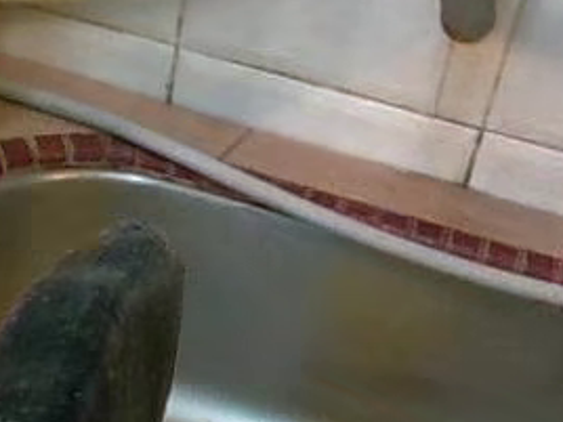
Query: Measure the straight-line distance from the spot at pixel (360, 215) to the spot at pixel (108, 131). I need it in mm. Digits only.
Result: 147
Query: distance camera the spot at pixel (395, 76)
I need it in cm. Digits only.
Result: 48.8
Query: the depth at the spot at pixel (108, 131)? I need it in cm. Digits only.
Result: 46.7
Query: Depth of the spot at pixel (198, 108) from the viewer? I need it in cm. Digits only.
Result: 52.7
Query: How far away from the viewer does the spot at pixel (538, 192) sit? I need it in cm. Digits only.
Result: 48.9
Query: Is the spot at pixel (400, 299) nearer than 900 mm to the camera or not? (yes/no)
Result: yes
